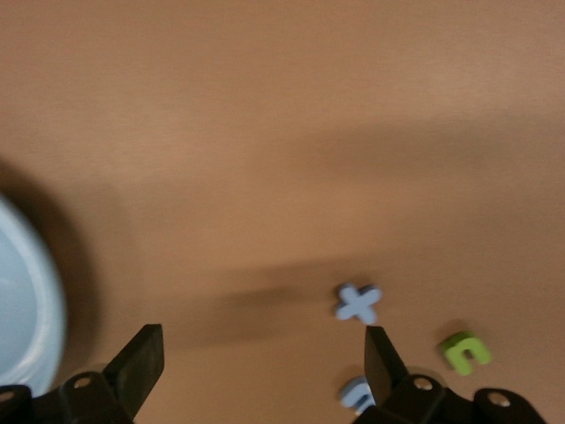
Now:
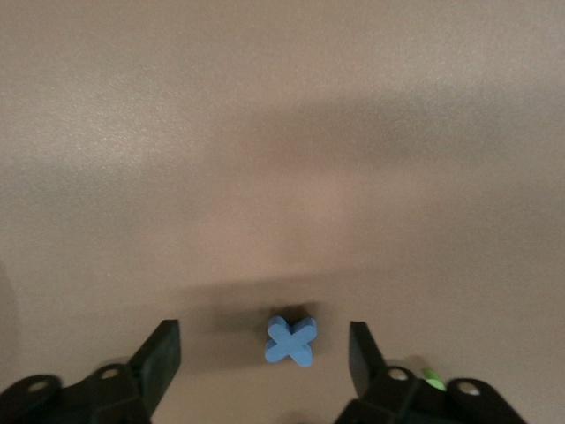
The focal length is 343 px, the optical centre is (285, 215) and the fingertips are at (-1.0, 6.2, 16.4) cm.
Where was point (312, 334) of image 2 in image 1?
[376, 296]
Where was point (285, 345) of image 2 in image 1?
[354, 305]
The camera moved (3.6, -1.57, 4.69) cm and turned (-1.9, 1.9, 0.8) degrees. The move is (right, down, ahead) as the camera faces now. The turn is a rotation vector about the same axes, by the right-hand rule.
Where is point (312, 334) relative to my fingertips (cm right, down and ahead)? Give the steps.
Match in image 1: (376, 296)
Lens distortion: small
Corrected for the turn = (376, 296) rotated by (1.9, -1.9, -0.8) degrees = (364, 282)
Parallax in x = 364 - 312 = 52 px
Pixels from centre = 364 - 285 = 79 px
Depth = (focal length * move right - pixels from centre * move ahead) / parallax = (343 * 3.6 - 79 * 4.69) / 52 = (1234.8 - 370.51) / 52 = 864.29 / 52 = 16.6 cm
Right of the camera = (x - centre x) * depth / focal length = (312 - 285) * 16.6 / 343 = 1.3 cm
Down from the camera = (y - centre y) * depth / focal length = (334 - 215) * 16.6 / 343 = 5.8 cm
From the fingertips = (right, down, depth) - fingertips = (1.3, 5.8, 16.6) - (-1.0, 6.2, 16.4) = (2.3, -0.4, 0.2) cm
Is that point where the fingertips would close? maybe
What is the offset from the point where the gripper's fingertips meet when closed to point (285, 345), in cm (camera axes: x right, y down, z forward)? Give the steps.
Match in image 1: (354, 305)
Lens distortion: small
Corrected for the turn = (354, 305) rotated by (1.9, -1.9, -0.8) degrees = (343, 292)
Parallax in x = 343 - 285 = 58 px
Pixels from centre = 343 - 285 = 58 px
Depth = (focal length * move right - pixels from centre * move ahead) / parallax = (343 * 3.6 - 58 * 4.69) / 58 = (1234.8 - 272.02) / 58 = 962.78 / 58 = 16.6 cm
Right of the camera = (x - centre x) * depth / focal length = (285 - 285) * 16.6 / 343 = 0.0 cm
Down from the camera = (y - centre y) * depth / focal length = (345 - 215) * 16.6 / 343 = 6.3 cm
From the fingertips = (right, down, depth) - fingertips = (0.0, 6.3, 16.6) - (-1.0, 6.2, 16.4) = (1.0, 0.1, 0.2) cm
Is that point where the fingertips would close? yes
